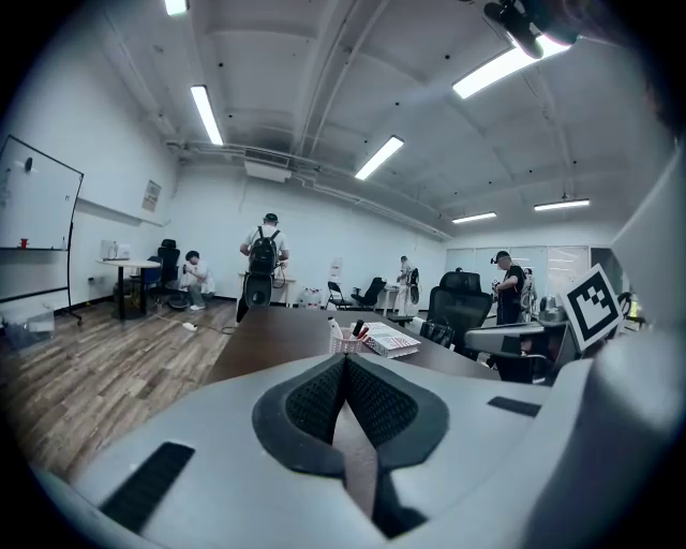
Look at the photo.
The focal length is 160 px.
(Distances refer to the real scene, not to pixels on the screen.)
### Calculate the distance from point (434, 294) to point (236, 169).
14.9 feet.

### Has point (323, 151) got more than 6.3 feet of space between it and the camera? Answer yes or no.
Yes.

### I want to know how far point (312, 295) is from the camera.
11.3 feet.

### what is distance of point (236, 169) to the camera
9.8 feet.

